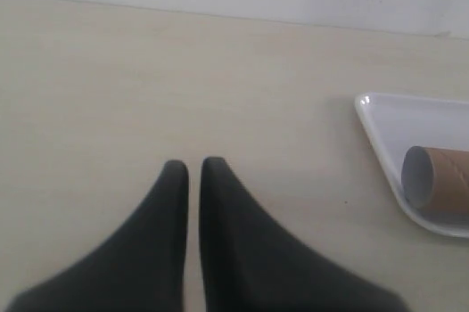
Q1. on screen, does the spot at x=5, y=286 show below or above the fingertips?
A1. Below

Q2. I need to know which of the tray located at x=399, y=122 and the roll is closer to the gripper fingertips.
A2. The roll

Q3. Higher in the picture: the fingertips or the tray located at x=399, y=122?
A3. The tray located at x=399, y=122

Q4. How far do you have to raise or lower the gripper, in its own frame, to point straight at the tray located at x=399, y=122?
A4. Down: 4.8 inches

